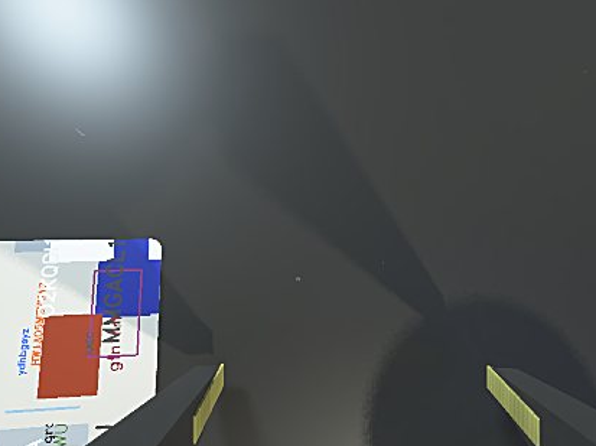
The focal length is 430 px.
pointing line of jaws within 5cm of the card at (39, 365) No.
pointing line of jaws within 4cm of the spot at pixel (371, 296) Yes.
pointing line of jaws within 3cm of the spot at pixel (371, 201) No.
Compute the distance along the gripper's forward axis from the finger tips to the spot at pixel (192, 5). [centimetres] 3.1cm.
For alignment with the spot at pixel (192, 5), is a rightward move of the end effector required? No.
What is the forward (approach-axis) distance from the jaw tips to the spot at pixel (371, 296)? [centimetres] 2.0cm.
